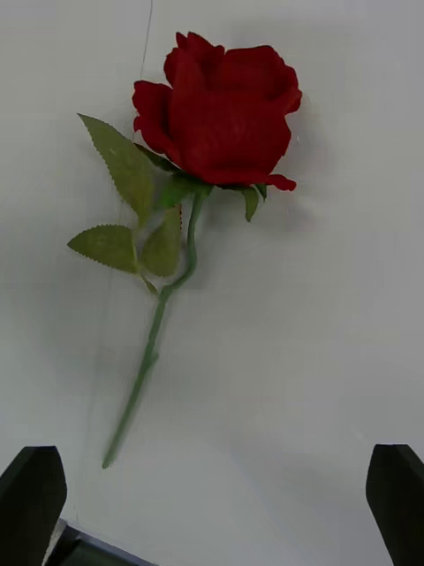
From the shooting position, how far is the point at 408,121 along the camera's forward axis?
0.18 meters

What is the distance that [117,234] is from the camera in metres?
0.23

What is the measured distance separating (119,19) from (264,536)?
1.220 ft

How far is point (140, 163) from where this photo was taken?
19.3cm

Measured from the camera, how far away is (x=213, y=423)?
0.833 ft

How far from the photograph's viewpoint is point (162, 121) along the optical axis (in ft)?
0.56

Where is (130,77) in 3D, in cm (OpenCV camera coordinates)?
(-4.8, -13.0, 21.6)

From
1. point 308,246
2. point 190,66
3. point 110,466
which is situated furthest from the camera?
point 110,466

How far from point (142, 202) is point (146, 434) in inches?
7.11

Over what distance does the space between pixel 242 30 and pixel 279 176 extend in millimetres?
92

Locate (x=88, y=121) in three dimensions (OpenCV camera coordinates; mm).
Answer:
(-68, -93, 196)

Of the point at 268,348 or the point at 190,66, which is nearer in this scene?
the point at 190,66

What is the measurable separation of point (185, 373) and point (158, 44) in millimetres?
214

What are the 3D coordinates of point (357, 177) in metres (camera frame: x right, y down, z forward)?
(0.084, -0.060, 0.193)

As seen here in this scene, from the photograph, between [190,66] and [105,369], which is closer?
[190,66]

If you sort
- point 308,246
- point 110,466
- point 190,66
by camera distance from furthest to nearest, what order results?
point 110,466, point 308,246, point 190,66

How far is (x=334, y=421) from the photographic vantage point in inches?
8.96

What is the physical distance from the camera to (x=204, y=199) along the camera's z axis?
21.3 cm

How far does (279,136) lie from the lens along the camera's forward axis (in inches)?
6.38

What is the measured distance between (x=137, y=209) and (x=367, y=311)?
0.504 feet

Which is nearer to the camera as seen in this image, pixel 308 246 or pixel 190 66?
pixel 190 66

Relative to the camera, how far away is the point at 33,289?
0.27 m

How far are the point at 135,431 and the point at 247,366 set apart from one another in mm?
112
